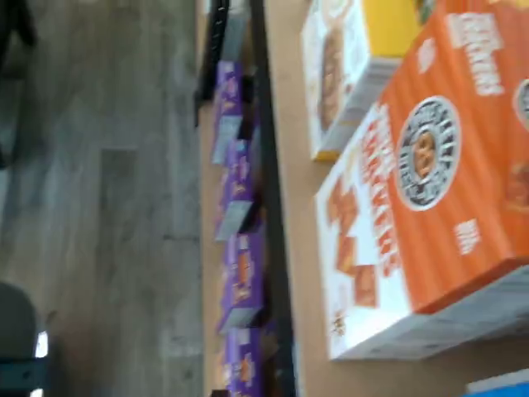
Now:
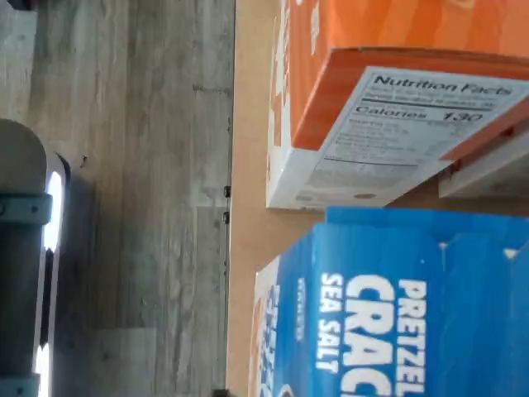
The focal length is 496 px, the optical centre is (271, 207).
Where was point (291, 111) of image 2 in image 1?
[409, 284]
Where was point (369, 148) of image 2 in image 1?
[475, 312]
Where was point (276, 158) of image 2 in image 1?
[361, 317]
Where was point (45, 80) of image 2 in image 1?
[12, 236]
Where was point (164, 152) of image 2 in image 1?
[134, 302]
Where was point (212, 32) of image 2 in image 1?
[180, 187]
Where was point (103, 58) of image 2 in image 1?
[74, 213]
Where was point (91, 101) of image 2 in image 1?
[60, 255]
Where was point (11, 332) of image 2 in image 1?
out of view
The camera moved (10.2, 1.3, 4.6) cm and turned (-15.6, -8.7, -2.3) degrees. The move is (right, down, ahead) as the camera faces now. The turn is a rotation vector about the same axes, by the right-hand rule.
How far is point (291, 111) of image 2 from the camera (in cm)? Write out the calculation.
Same point in image 1: (409, 284)
Lens distortion: small
Without the rotation = (409, 284) rotated by (15.6, 8.7, 2.3) degrees = (493, 156)
Parallax in x = 493 − 291 = 202 px
Pixels from centre = 493 − 271 = 222 px
Depth = (focal length × move right − pixels from centre × move ahead) / parallax = (496 × 10.2 − 222 × 4.6) / 202 = (5059.2 − 1021.2) / 202 = 4038 / 202 = 20.0 cm
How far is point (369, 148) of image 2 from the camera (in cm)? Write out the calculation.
Same point in image 1: (475, 312)
Lens distortion: small
Without the rotation = (475, 312) rotated by (15.6, 8.7, 2.3) degrees = (562, 188)
Parallax in x = 562 − 369 = 193 px
Pixels from centre = 562 − 271 = 291 px
Depth = (focal length × move right − pixels from centre × move ahead) / parallax = (496 × 10.2 − 291 × 4.6) / 193 = (5059.2 − 1338.6) / 193 = 3720.6 / 193 = 19.3 cm
